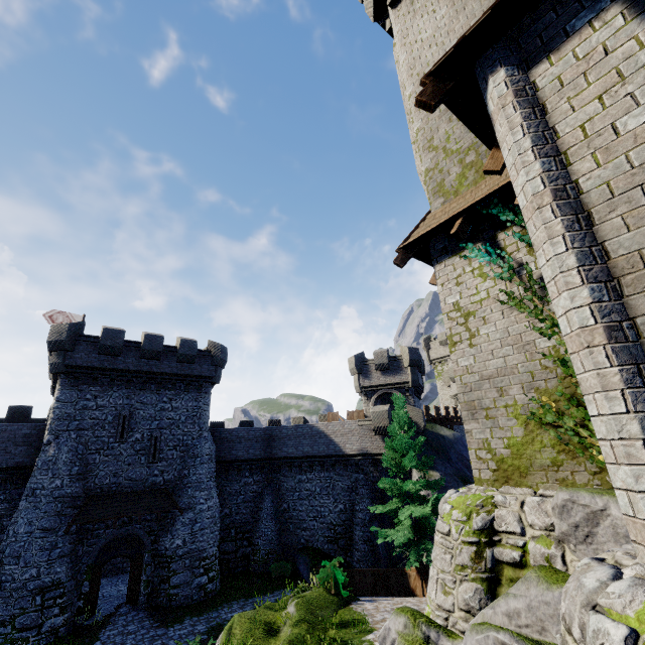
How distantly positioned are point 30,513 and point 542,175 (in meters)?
26.2

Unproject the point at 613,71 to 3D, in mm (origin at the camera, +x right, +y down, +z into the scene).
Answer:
(2897, -2505, 3213)

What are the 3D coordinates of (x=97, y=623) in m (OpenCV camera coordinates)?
(-12.63, 16.86, 18.08)

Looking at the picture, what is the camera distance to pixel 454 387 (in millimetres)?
41500

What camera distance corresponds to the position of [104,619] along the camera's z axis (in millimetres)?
18516

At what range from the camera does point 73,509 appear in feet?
61.9

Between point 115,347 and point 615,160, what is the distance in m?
25.9

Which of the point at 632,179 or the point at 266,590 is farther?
the point at 266,590

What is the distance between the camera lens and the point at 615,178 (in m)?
3.04

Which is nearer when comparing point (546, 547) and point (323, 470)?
point (546, 547)

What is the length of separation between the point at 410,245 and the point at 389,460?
15.9 meters

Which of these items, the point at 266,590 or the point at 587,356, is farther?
the point at 266,590

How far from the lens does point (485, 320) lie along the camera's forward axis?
6.84 metres

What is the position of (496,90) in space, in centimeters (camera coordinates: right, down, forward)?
(215, -288, 400)

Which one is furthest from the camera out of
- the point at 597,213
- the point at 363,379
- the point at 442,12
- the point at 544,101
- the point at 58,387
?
the point at 363,379

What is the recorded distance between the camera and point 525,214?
3582mm

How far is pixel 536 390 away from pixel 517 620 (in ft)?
11.2

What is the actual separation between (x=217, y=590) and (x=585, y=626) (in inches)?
1034

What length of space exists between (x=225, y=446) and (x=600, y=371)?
28.4 meters

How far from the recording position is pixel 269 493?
27.2 m

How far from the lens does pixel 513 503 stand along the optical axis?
5.52m

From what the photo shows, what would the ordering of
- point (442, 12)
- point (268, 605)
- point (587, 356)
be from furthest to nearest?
point (268, 605) > point (442, 12) > point (587, 356)

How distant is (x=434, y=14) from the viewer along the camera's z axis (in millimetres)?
9758
